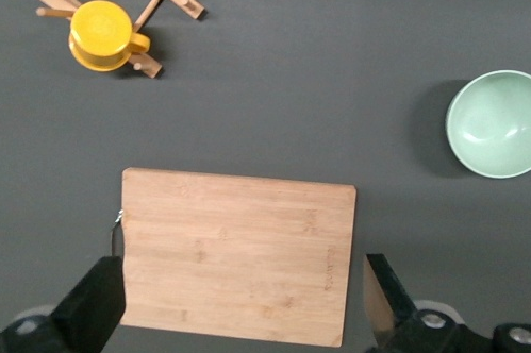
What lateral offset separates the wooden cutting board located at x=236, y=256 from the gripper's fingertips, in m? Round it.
Looks like 0.04 m to the left.

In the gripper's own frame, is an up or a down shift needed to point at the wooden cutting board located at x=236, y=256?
Shift down.

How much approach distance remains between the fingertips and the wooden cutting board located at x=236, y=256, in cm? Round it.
That'd be 42 cm.

